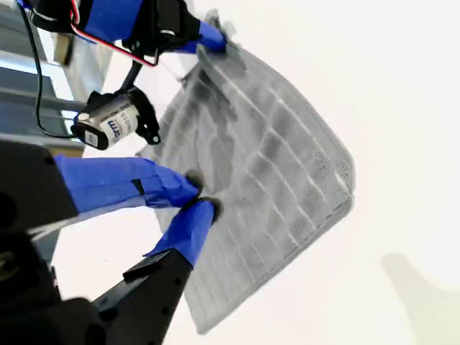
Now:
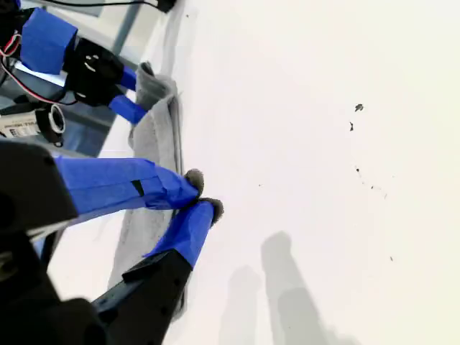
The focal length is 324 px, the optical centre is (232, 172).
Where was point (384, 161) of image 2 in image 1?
out of view
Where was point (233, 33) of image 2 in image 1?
[288, 20]
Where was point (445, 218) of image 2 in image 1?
out of view
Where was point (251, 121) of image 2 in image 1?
[348, 107]
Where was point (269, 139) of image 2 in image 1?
[377, 122]
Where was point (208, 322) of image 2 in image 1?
[356, 260]
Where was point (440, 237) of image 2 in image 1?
out of view
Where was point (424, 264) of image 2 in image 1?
out of view
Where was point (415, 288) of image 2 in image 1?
out of view
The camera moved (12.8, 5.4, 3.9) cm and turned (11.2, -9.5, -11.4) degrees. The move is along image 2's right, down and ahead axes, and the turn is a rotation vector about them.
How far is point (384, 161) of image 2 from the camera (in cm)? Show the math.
Same point in image 1: out of view, so can't triangulate
Depth ≈ 12.1 cm
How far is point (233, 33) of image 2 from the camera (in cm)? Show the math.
Same point in image 1: (288, 20)
Lens distortion: small
Corrected for the turn = (288, 20) rotated by (-11.2, 9.5, 11.4) degrees = (362, 105)
Parallax in x = 362 − 233 = 129 px
Pixels from centre = 362 − 232 = 130 px
Depth = (focal length × move right − pixels from centre × move ahead) / parallax = (324 × 12.8 − 130 × 3.9) / 129 = (4147.2 − 507) / 129 = 3640.2 / 129 = 28.2 cm
